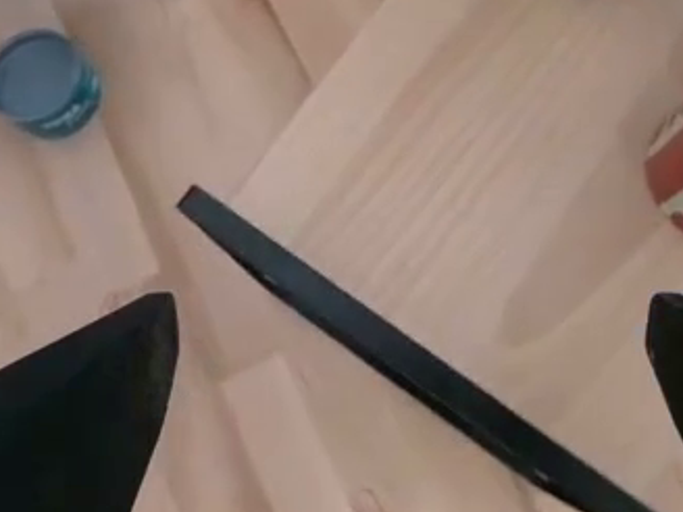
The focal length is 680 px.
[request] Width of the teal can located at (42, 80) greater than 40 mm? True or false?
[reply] true
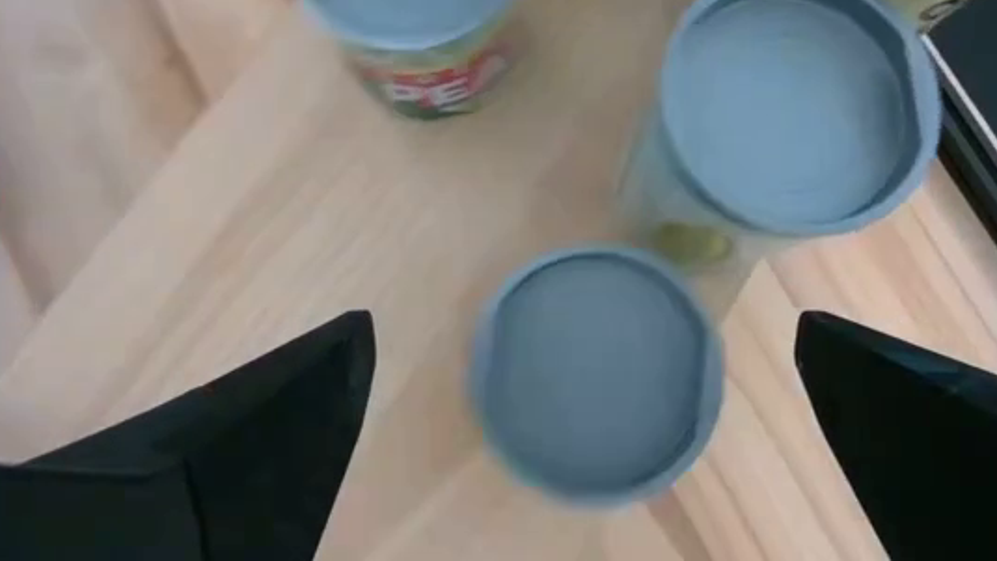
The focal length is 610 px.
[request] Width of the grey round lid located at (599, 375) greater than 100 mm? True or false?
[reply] false
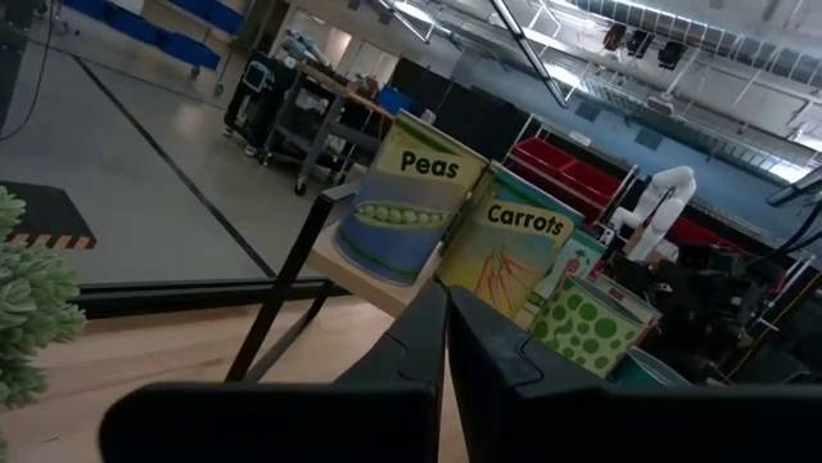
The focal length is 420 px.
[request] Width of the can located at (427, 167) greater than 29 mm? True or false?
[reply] true
